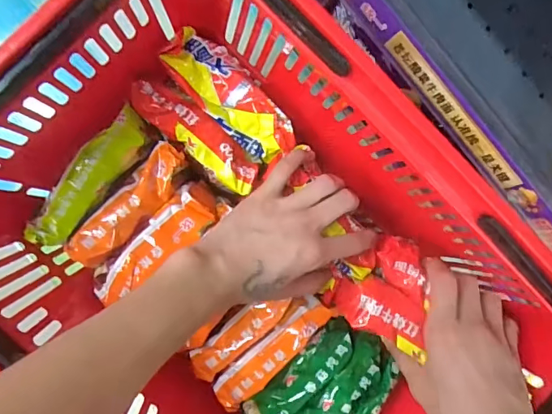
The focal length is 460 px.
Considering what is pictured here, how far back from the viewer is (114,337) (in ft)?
0.91

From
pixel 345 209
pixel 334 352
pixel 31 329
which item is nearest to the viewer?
pixel 31 329

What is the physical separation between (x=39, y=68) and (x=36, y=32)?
0.091 feet

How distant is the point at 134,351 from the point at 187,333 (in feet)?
0.14

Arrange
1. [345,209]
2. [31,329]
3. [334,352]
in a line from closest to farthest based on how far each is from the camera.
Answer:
[31,329], [345,209], [334,352]

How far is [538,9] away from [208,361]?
42.8 cm

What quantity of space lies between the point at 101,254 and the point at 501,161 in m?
0.37

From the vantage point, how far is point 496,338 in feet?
1.21

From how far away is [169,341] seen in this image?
0.31 m

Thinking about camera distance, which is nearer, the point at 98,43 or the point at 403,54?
the point at 98,43

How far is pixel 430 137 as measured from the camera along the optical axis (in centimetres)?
33.4

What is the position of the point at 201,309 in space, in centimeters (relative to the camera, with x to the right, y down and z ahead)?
(-5.3, 7.3, 32.8)

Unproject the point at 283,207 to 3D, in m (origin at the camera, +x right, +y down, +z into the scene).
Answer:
(0.006, 0.000, 0.388)

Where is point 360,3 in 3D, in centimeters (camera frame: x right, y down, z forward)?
(7.4, -17.7, 40.1)

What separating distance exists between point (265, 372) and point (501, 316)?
216 millimetres

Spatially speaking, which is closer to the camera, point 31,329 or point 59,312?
point 31,329

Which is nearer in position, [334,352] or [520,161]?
[520,161]

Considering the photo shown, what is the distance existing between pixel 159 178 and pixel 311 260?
0.16m

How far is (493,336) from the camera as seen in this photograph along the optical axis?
0.37 meters

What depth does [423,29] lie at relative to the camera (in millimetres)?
390

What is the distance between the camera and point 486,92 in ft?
1.31

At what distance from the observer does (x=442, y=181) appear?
0.35 meters

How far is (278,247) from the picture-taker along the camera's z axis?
14.50 inches
